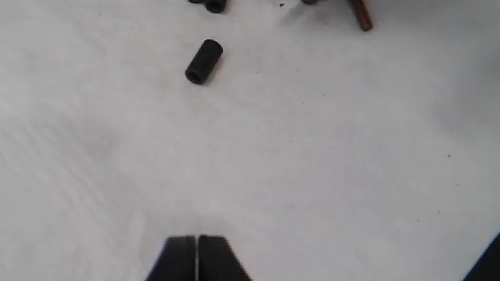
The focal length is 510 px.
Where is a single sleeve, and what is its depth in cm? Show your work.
Location: (203, 61)
Edge pixels: (192, 81), (216, 42)
Size in pixels = sqrt((216 - 192)**2 + (81 - 42)**2) = 46 px
Actual size ~ 3.7 cm
Distance from the camera = focal length * actual size / size in pixels = 510 * 3.7 / 46 = 41.0 cm
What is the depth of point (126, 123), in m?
0.390
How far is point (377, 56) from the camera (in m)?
0.438
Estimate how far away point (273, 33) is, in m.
0.439
